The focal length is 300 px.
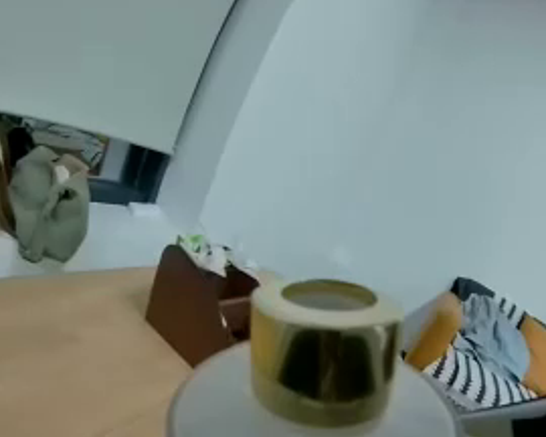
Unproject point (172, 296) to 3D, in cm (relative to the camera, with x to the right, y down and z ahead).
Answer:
(-12.9, 9.5, 37.3)

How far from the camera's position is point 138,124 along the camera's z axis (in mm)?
924

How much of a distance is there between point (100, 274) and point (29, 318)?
0.166 m

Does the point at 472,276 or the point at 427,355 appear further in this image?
the point at 472,276

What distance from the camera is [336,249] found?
5.841 feet

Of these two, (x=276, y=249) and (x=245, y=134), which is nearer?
(x=245, y=134)

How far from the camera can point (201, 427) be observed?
2.83 inches

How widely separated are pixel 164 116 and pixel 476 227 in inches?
59.49

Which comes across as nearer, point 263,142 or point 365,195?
point 263,142

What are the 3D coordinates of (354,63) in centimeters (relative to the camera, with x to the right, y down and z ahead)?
(33.1, -67.0, 126.6)

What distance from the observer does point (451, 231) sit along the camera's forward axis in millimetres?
1483

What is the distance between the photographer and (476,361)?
97.3 centimetres

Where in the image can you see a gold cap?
(324,351)

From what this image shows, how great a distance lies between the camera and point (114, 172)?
121.7 centimetres

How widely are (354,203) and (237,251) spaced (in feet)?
4.685

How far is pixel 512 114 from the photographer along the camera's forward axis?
1.377 metres

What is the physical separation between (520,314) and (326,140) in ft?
4.278

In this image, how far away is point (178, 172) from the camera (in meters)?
1.061
